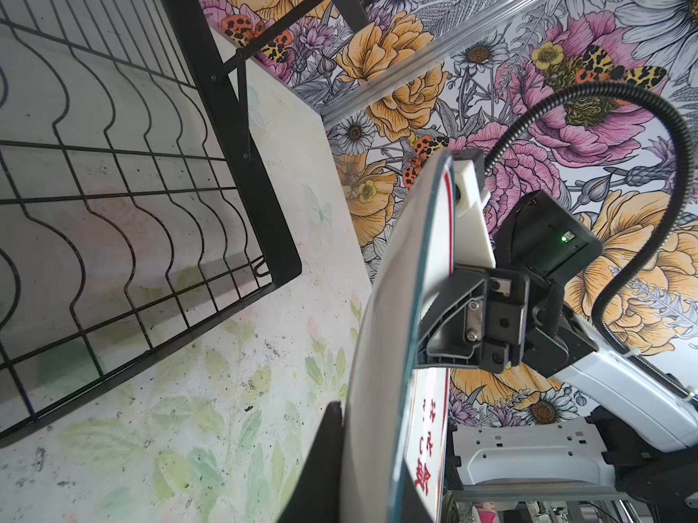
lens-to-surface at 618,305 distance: 63 cm
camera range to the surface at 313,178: 65 cm
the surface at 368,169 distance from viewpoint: 85 cm
